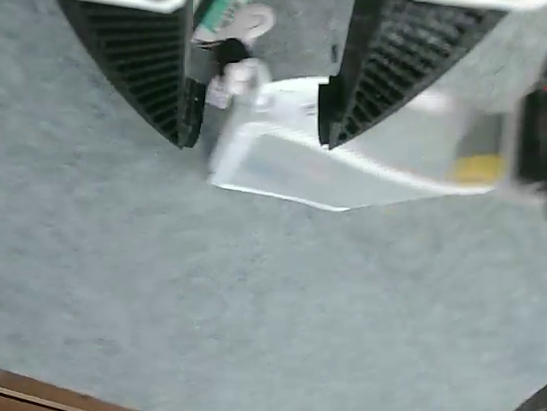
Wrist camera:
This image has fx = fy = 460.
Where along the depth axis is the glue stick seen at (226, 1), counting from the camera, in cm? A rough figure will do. 31 centimeters.
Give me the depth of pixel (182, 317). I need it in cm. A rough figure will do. It's 43 centimeters away.
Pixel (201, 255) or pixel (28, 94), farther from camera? Pixel (201, 255) is further away.
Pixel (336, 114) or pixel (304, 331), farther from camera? It's pixel (304, 331).
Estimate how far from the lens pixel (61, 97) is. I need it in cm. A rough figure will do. Its depth is about 33 centimeters.
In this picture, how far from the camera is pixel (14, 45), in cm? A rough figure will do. Estimated at 31 centimeters.
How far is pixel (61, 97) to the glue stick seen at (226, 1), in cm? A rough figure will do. I'd say 13 centimeters.
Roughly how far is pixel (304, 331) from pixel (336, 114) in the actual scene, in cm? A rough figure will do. The distance is about 37 centimeters.
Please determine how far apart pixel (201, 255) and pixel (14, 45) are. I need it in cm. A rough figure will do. ~21 centimeters
